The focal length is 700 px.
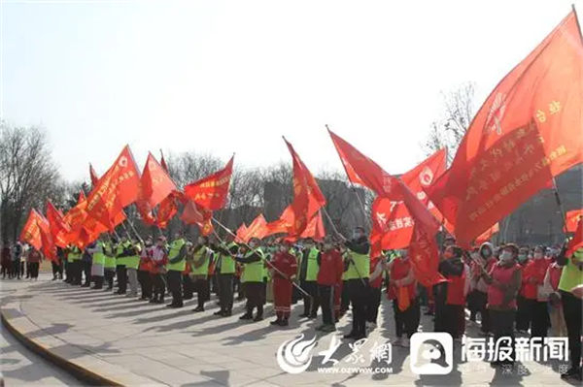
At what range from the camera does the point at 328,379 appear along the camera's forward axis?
9.20 meters

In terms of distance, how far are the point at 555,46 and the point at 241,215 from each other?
70962 mm

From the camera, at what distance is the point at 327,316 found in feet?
47.3

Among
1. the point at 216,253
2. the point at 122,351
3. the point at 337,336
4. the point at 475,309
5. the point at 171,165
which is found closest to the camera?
the point at 122,351

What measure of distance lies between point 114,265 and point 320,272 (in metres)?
13.7

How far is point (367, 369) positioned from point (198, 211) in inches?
311

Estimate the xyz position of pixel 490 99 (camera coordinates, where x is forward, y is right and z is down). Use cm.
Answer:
(929, 264, -125)

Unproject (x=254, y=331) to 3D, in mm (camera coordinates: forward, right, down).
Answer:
(14133, -756, 2788)

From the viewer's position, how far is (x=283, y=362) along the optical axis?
1022 centimetres

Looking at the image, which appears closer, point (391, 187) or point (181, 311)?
point (391, 187)

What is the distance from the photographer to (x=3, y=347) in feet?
39.5

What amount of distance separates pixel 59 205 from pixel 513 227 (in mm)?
47925

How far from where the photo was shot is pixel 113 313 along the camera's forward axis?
1694 centimetres

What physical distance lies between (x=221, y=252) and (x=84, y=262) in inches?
519

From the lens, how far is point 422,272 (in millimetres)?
10500

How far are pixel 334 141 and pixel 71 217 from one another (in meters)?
13.6

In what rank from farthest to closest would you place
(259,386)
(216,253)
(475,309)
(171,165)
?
(171,165) > (216,253) > (475,309) > (259,386)

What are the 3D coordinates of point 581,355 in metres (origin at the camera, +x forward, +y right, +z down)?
(9.91, 4.11, 2.30)

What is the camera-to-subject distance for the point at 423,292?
20125 millimetres

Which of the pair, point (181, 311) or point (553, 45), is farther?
point (181, 311)

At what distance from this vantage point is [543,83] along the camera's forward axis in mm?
8898

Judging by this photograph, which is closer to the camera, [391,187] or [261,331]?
[391,187]

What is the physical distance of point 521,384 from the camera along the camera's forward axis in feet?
30.3
